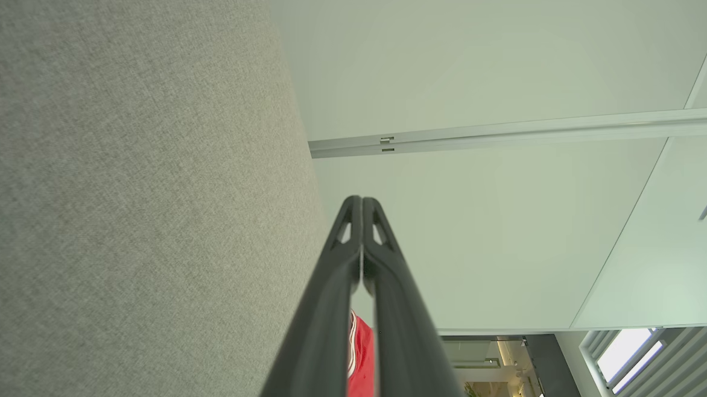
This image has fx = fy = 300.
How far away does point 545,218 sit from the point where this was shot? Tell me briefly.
The image puts point 545,218 at a depth of 92 cm.
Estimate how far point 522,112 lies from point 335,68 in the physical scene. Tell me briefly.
The 3D distance between point 335,68 and point 522,112 comes to 48 cm.
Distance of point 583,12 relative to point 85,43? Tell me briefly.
The distance separating point 85,43 and point 583,12 is roughly 82 cm.
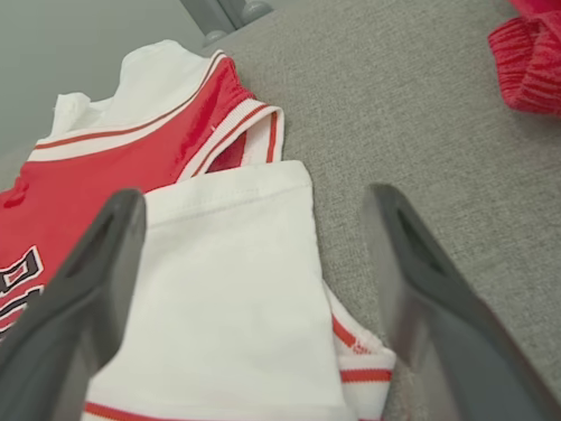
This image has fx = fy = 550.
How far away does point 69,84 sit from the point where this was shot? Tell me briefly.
The image puts point 69,84 at a depth of 71 cm.
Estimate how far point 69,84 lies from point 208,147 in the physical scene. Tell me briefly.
The 3D distance between point 208,147 and point 69,84 comes to 54 cm.
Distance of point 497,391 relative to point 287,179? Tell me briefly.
The distance separating point 287,179 and point 497,391 is roughly 16 cm.
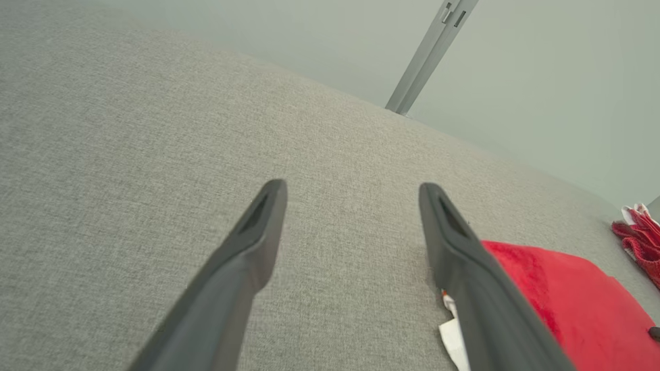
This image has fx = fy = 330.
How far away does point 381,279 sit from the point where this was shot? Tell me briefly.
The image puts point 381,279 at a depth of 22 cm.
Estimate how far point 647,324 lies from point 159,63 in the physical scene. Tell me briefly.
The 3D distance between point 159,63 and point 647,324 comes to 49 cm.
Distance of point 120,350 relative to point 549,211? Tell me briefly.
The distance separating point 549,211 and point 120,350 is roughly 46 cm.
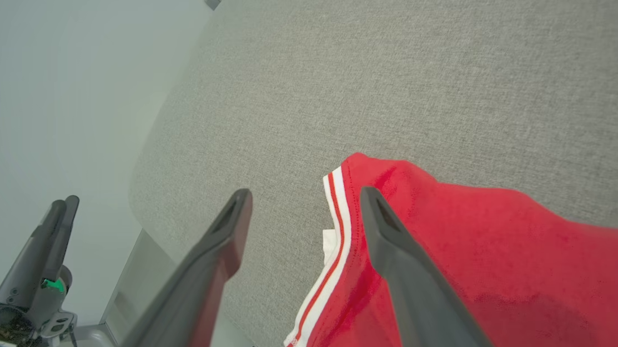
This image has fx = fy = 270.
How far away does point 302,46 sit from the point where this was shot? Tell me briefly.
The image puts point 302,46 at a depth of 31 cm.
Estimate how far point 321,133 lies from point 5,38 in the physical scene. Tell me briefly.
The 3D distance between point 5,38 and point 321,133 comes to 84 cm.
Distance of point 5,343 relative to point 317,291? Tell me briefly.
The distance separating point 317,291 and point 5,343 is roughly 22 cm.
